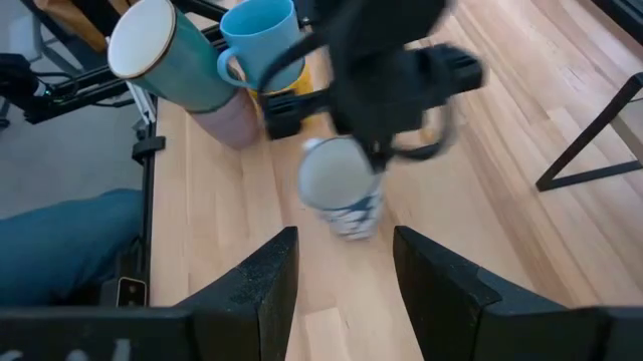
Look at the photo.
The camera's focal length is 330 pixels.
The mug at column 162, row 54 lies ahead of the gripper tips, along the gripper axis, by 24 cm.
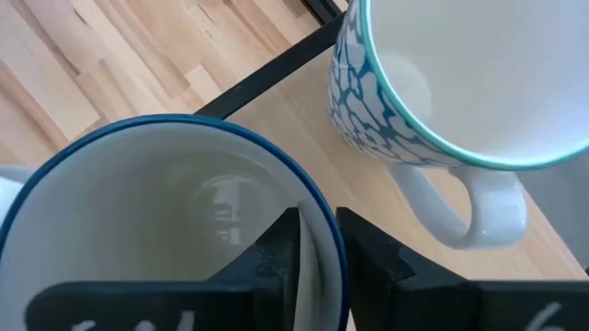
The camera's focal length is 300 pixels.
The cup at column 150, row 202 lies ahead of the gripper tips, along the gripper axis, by 1 cm.
